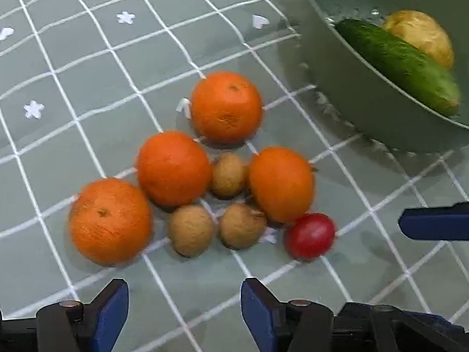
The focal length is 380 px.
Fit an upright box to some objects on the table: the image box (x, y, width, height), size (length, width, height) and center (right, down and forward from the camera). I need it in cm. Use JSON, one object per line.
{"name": "orange fruit", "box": [68, 178, 85, 87], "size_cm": [4.2, 4.1, 3.5], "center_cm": [-6.5, 2.8, 19.6]}
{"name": "orange fruit", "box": [248, 147, 67, 76], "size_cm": [3.9, 3.4, 3.6], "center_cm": [2.4, 0.9, 22.0]}
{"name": "orange fruit", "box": [135, 131, 77, 77], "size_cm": [3.9, 3.6, 3.6], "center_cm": [-3.5, 0.1, 21.3]}
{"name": "small brown fruit", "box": [168, 205, 47, 52], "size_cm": [2.6, 2.3, 2.0], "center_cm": [-2.4, 3.2, 21.0]}
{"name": "small brown fruit", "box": [219, 203, 48, 46], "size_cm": [2.5, 2.1, 2.1], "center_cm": [0.5, 3.0, 21.6]}
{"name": "red radish", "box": [284, 213, 52, 48], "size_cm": [2.8, 2.5, 1.8], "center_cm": [4.4, 3.7, 22.1]}
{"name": "small brown fruit", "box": [210, 153, 37, 46], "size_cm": [2.4, 1.9, 2.0], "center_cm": [-0.5, 0.1, 22.7]}
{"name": "orange fruit", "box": [190, 72, 73, 72], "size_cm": [4.1, 3.6, 3.5], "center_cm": [-0.6, -3.8, 23.6]}

